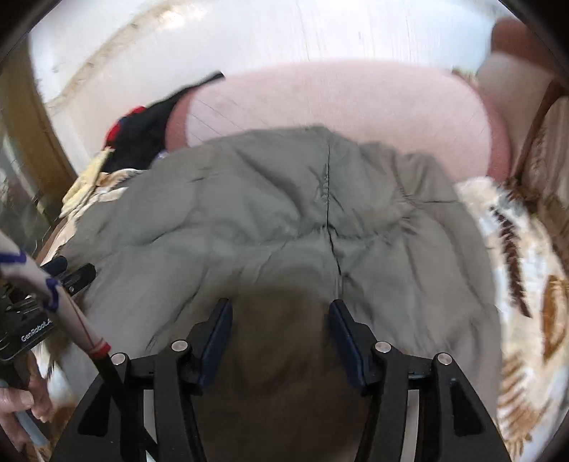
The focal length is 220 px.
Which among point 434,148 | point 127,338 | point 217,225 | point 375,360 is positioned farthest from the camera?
point 434,148

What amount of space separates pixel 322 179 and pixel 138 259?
0.149 meters

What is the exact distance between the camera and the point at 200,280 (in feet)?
0.408

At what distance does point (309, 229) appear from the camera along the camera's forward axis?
0.150m

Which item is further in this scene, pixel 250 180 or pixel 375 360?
pixel 250 180

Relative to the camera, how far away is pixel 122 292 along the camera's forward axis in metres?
0.117

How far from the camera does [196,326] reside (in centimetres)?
7.7

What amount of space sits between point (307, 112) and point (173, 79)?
558 mm

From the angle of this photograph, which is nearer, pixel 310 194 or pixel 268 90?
pixel 310 194

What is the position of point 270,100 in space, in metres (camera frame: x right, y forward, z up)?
(-0.026, 0.363, 0.248)

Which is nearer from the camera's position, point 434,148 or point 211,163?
point 211,163

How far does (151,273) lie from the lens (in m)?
0.126

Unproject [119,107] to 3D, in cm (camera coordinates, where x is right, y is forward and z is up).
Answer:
(-67.5, 61.4, 53.1)

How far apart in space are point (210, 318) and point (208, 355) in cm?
2.1

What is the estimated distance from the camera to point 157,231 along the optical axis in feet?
0.491

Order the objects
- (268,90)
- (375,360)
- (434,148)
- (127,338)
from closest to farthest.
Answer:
(375,360) < (127,338) < (434,148) < (268,90)

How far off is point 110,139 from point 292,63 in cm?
68.5

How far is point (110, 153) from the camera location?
0.559 m

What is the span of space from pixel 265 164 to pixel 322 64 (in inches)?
15.53

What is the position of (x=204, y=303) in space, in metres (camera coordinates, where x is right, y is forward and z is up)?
(-0.046, 0.116, -0.041)

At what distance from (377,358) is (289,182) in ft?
0.418

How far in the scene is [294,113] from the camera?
1.167 ft

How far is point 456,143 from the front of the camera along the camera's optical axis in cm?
30.7
